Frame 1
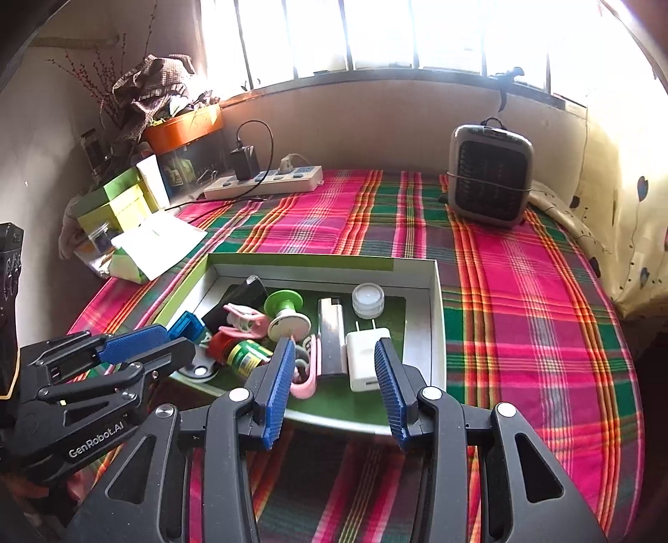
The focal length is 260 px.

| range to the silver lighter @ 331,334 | 8 inches. |
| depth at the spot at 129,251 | 11 inches. |
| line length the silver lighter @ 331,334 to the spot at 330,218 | 8 inches. |
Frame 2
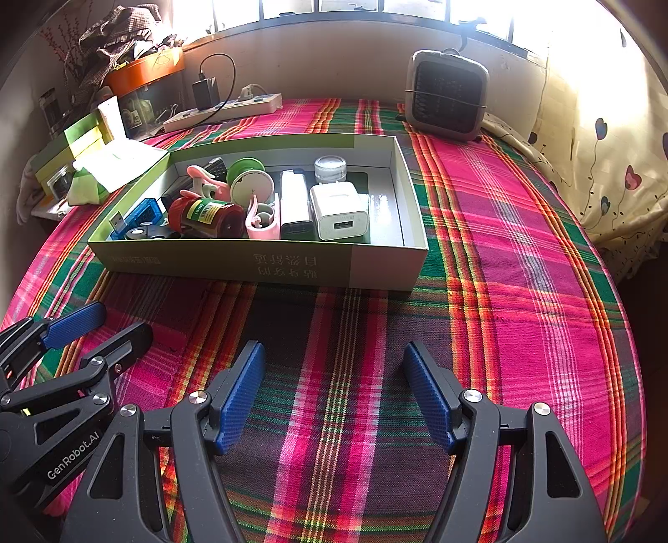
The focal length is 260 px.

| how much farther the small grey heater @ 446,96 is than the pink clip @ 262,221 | 4 inches. |
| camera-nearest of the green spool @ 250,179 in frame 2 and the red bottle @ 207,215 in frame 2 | The red bottle. |
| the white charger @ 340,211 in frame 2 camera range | 6 inches. |
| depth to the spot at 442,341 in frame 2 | 5 inches. |
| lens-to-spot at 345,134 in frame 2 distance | 8 inches. |
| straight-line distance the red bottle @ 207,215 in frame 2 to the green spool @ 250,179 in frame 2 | 2 inches. |
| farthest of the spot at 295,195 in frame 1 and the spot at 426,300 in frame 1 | The spot at 295,195 in frame 1. |
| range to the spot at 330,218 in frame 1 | 14 inches. |
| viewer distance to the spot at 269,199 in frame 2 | 8 inches. |
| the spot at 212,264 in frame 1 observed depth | 11 inches. |
